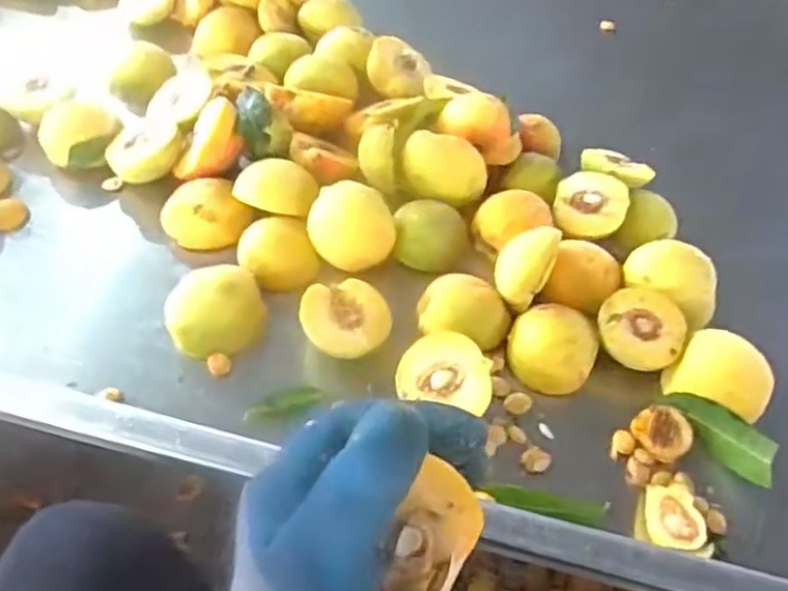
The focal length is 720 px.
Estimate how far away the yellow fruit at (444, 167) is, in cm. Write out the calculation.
Endpoints: (402, 167), (487, 168)
True span ≈ 6.3 cm
Span in the image = sqrt((487 - 402)^2 + (168 - 167)^2) = 85 px
Depth = focal length * true span / span in the image = 720 * 6.3 / 85 = 53.4 cm
